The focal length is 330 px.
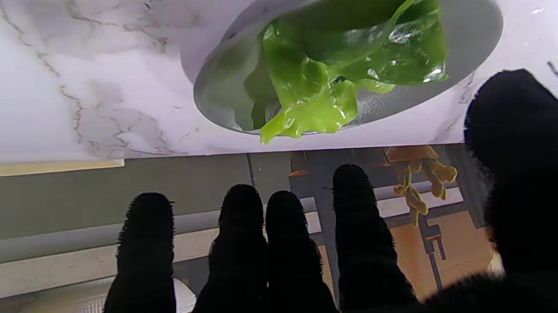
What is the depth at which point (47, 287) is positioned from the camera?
0.964 feet

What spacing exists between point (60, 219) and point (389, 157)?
0.45 m

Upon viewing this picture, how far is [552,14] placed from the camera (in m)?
0.20

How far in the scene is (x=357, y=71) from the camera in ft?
0.62

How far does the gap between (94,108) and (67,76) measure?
4.1 cm

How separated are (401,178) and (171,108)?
1.344ft

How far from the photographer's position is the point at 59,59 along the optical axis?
16.9 cm

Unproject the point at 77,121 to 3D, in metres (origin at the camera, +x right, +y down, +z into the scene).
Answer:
(-0.144, -0.025, 0.238)

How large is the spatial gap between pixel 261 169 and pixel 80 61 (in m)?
0.27

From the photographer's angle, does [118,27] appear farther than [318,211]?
No

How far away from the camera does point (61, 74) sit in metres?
0.18

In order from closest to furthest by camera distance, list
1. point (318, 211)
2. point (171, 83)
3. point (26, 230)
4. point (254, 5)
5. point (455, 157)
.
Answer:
point (254, 5), point (171, 83), point (26, 230), point (318, 211), point (455, 157)

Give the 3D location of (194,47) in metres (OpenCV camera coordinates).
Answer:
(-0.045, -0.059, 0.177)

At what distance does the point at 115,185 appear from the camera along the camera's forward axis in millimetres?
344

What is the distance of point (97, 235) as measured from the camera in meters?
0.32

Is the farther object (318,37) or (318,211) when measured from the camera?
(318,211)

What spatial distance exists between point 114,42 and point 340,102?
0.14 m

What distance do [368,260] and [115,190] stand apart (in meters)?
0.31

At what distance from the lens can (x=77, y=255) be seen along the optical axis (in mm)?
311

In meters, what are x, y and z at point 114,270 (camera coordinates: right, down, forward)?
(-0.158, 0.109, 0.321)

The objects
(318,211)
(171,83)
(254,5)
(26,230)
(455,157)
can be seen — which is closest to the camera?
(254,5)

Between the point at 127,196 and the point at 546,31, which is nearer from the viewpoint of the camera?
the point at 546,31

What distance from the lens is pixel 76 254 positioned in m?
0.31
